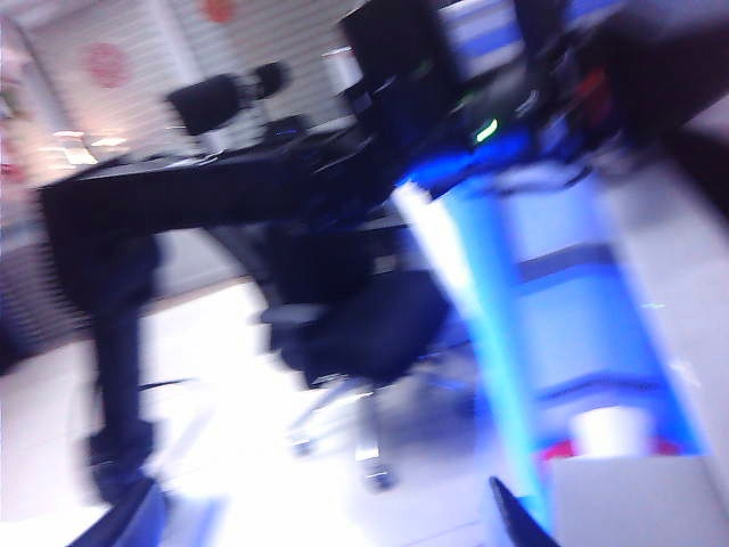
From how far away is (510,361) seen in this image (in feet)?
1.977

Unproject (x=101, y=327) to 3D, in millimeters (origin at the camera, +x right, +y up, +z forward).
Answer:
(-243, -51, 469)

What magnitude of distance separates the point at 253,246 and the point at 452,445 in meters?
0.770

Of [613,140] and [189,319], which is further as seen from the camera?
[189,319]

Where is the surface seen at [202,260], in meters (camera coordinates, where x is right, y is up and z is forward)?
(-1.012, 0.067, 3.106)

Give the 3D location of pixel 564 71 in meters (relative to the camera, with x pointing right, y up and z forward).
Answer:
(0.088, 0.091, 0.237)

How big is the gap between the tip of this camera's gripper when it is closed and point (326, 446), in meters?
1.598

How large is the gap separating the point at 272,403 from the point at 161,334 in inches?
47.49

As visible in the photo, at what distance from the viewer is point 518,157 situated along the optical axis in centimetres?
27.5

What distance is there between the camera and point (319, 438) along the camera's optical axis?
1.652 metres

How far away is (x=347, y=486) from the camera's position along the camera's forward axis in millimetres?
1443

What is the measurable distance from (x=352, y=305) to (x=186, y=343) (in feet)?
4.763

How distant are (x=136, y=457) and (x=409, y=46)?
0.512 metres

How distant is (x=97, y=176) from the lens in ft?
1.340

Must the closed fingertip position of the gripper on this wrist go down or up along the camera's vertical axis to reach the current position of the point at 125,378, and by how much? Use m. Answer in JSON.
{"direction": "down", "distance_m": 0.069}

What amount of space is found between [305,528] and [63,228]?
1.182 meters

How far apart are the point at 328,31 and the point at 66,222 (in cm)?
228.1

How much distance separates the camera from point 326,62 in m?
2.485

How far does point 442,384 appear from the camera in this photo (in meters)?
1.679

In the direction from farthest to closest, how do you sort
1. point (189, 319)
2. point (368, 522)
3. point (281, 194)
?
1. point (189, 319)
2. point (368, 522)
3. point (281, 194)

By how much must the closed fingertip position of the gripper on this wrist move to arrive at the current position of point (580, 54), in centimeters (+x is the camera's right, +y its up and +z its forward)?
(10.2, 13.4, 13.6)

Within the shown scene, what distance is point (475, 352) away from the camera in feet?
5.793

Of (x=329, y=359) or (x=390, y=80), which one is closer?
(x=390, y=80)

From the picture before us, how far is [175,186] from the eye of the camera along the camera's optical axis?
15.23 inches

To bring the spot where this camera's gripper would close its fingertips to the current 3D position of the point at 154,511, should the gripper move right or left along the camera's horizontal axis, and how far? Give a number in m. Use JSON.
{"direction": "left", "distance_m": 0.029}

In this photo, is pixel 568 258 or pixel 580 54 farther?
pixel 568 258

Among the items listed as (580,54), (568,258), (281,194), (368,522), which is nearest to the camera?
(580,54)
